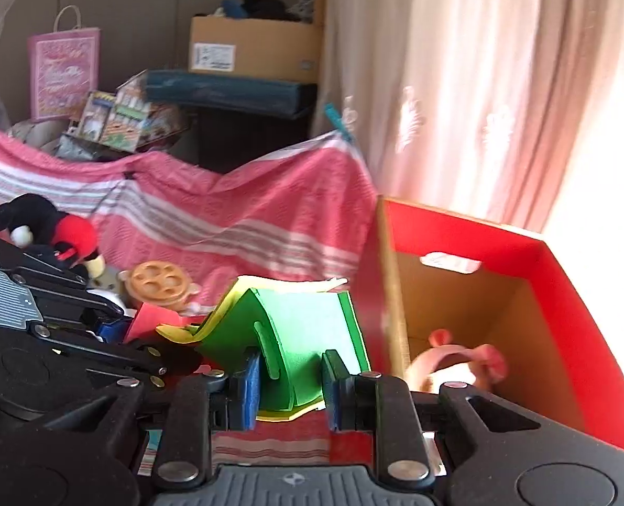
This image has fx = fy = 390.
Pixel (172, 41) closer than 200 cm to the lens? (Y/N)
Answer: Y
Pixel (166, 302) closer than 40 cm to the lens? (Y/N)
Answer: N
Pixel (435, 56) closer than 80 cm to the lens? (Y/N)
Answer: Y
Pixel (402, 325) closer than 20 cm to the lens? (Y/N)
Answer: N
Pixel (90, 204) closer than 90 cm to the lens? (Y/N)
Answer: Y
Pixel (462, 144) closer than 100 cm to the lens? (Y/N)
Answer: Y
